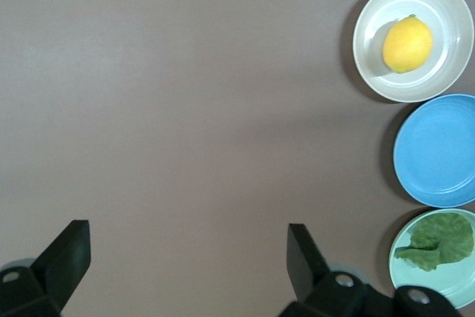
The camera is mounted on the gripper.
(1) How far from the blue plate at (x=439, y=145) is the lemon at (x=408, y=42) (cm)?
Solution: 20.5 cm
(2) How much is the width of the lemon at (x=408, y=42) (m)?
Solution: 0.068 m
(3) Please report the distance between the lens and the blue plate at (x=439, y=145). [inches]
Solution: 22.6 in
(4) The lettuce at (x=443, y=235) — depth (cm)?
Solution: 59.1 cm
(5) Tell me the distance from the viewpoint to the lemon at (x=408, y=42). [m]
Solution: 0.496 m
